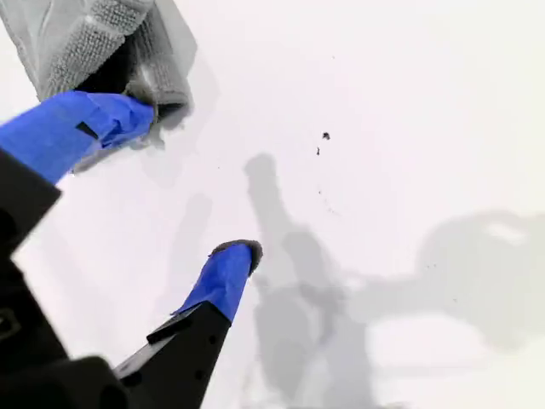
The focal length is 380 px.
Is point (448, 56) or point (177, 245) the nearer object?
point (448, 56)

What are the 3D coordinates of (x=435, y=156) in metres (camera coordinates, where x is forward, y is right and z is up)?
(0.167, 0.069, 0.021)

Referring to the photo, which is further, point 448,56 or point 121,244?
point 121,244

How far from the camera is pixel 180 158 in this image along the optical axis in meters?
0.22

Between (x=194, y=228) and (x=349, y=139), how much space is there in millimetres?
100

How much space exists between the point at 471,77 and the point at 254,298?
146 mm

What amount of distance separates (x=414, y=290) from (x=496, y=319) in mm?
34

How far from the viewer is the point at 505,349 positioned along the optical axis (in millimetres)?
163

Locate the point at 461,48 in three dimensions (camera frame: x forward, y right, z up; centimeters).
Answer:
(15.7, 7.6, 6.3)

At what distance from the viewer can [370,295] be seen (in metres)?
0.18

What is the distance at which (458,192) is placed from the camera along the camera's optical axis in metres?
0.17

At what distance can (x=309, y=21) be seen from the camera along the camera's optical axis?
0.18m

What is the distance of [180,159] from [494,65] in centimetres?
15.7

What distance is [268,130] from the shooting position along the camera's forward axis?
0.19 meters

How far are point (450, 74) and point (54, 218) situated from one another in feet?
0.84

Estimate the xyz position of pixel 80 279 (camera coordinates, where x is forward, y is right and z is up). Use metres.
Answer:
(0.259, -0.131, -0.051)

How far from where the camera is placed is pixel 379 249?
0.18 metres

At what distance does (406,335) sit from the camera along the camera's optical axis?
179mm

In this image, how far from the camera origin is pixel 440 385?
0.568ft

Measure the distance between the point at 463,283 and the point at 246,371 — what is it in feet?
0.40
